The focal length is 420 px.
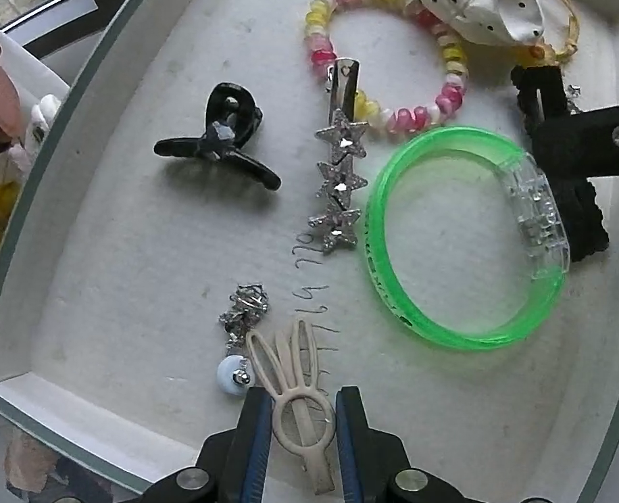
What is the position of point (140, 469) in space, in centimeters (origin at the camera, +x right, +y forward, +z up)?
(-5.1, 10.5, -6.4)

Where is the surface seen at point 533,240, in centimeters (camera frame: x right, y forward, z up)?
(8.2, 13.8, 0.6)

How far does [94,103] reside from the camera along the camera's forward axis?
123 millimetres

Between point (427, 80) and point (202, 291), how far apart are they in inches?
4.55

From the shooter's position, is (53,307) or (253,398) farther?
(53,307)

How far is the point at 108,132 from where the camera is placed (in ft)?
0.456

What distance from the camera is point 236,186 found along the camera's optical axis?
0.140 meters

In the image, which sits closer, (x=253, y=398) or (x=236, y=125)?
(x=253, y=398)

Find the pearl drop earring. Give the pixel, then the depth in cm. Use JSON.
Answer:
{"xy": [236, 345], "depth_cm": 13.2}

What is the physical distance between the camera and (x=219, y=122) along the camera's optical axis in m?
0.126

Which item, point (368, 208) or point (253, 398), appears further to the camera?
point (368, 208)

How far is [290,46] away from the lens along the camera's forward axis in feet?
0.493

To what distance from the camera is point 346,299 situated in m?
0.136

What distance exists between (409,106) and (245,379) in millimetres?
114

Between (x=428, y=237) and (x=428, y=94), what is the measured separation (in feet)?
0.185

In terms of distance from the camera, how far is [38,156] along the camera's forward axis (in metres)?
0.108

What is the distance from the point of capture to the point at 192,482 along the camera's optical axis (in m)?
0.069

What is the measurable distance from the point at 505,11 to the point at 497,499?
0.631ft

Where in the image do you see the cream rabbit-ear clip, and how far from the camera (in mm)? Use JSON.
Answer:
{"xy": [297, 393], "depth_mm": 124}
